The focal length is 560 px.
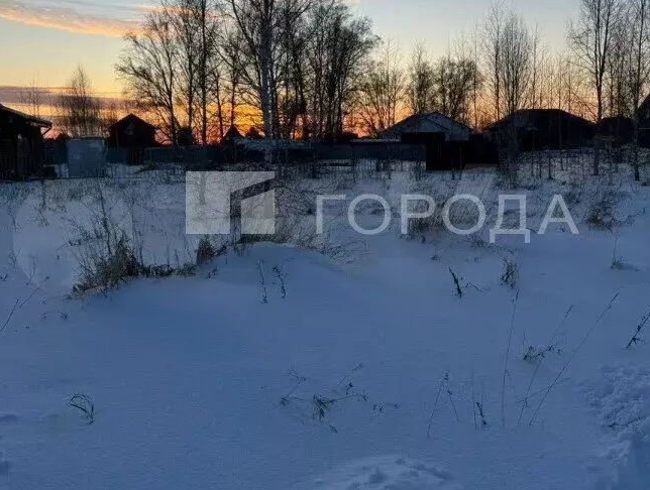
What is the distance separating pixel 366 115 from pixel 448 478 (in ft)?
155

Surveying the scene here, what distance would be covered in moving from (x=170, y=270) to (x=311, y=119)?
105ft

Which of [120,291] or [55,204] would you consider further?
[55,204]

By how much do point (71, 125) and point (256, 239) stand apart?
6667cm

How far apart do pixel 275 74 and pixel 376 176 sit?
12.5 meters

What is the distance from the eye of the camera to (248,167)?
11.5m

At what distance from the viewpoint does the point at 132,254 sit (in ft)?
19.8

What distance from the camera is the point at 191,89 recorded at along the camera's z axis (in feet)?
81.0

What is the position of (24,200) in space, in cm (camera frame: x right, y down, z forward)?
(-759, -118, 1503)

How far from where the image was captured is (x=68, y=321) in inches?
194

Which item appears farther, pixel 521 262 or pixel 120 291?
pixel 521 262

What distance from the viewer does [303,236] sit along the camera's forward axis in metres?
8.42

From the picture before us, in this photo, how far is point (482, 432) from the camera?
3531 millimetres

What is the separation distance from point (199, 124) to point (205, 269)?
2250 centimetres

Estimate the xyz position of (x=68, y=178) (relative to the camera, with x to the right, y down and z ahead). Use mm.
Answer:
(-10651, -2813, 24400)

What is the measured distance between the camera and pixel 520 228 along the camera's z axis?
9915 millimetres

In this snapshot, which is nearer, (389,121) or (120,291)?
(120,291)

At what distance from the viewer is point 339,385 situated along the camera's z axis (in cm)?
406

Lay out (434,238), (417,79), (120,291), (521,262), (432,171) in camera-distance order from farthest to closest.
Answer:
(417,79)
(432,171)
(434,238)
(521,262)
(120,291)

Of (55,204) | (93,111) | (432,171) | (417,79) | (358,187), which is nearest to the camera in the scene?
(55,204)

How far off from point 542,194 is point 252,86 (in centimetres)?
845

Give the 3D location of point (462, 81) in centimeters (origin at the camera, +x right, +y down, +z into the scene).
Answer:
(1181, -1407, 4608)

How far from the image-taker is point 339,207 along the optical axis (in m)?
14.0
